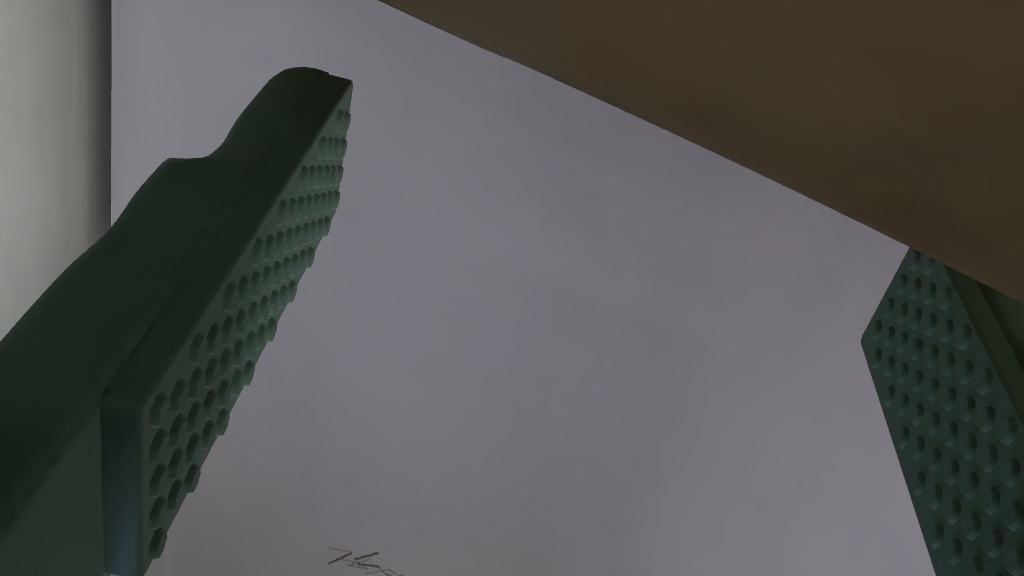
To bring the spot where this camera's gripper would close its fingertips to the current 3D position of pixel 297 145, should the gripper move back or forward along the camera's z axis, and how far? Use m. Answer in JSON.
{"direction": "back", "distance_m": 0.030}

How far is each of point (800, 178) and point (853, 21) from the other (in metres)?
0.012

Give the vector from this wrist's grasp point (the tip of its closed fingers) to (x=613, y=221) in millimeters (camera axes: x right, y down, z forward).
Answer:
(6, -2, 65)

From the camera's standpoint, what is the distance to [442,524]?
0.275 m

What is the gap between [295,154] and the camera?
4.47 inches

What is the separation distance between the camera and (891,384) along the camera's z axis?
13.4cm

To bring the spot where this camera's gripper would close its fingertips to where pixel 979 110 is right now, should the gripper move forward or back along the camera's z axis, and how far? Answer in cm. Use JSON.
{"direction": "back", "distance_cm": 8.0}

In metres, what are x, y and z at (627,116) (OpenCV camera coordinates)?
(0.024, -0.035, 0.201)

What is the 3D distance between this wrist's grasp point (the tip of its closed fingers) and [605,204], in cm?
6.6

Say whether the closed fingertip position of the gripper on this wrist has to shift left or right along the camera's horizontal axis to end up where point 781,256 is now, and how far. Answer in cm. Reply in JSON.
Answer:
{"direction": "right", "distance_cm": 3.5}

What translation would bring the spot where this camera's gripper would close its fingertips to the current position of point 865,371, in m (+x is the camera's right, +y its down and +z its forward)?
(0.049, 0.028, 0.035)

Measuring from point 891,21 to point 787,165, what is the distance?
1.3 cm

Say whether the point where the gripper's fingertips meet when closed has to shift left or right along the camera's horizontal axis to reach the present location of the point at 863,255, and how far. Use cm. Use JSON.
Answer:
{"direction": "right", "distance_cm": 4.7}

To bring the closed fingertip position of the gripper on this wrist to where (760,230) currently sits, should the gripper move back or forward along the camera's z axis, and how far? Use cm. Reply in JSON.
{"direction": "forward", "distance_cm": 4.2}

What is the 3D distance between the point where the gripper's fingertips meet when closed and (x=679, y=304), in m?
0.064

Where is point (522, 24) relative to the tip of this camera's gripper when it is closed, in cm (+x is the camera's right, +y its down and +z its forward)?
(-1.5, -1.1, -5.7)

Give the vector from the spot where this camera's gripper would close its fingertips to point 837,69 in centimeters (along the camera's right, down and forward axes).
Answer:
(0.7, -0.3, -7.5)

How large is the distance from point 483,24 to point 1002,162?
0.047 metres

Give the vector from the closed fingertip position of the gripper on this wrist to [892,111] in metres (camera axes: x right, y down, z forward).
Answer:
(0.011, 0.000, -0.077)

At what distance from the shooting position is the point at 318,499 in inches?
12.44
